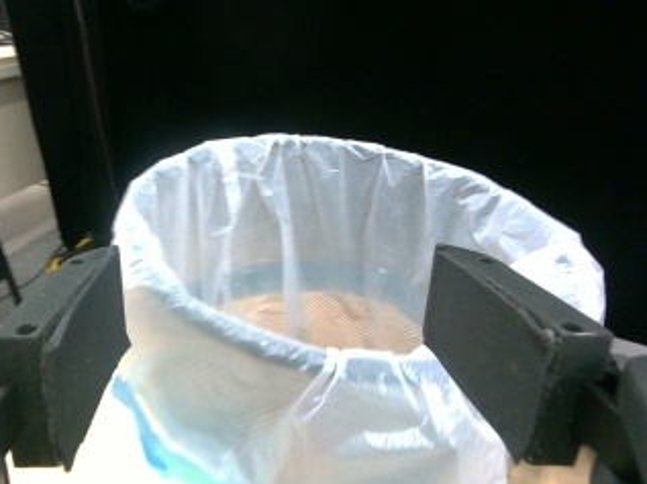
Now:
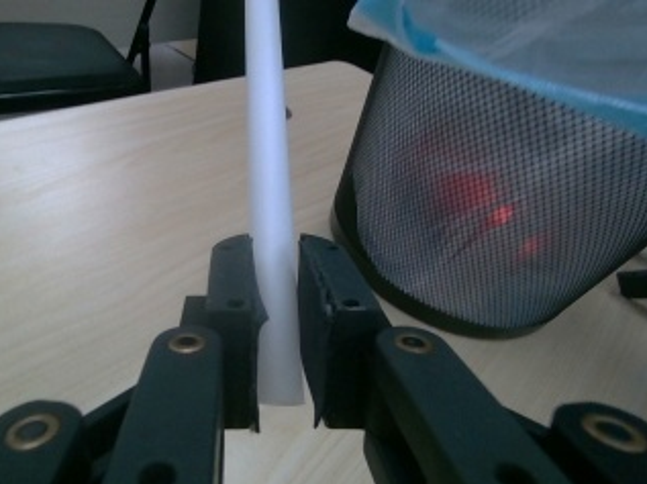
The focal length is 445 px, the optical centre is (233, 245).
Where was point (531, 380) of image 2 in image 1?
out of view
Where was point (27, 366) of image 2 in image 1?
out of view
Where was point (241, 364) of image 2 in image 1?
on the gripper
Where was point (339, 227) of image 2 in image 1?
out of view
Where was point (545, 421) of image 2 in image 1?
out of view
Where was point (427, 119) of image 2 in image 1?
hidden
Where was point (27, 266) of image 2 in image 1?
out of view
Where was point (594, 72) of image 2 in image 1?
out of view
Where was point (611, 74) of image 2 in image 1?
out of view
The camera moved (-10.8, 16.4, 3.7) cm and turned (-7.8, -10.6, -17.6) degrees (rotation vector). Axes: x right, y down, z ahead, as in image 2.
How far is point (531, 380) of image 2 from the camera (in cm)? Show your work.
Same point in image 1: out of view, so can't triangulate
Depth by eye ≈ 28.5 cm
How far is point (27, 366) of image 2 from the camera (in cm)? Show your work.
Same point in image 1: out of view, so can't triangulate
Depth by eye ≈ 23.2 cm
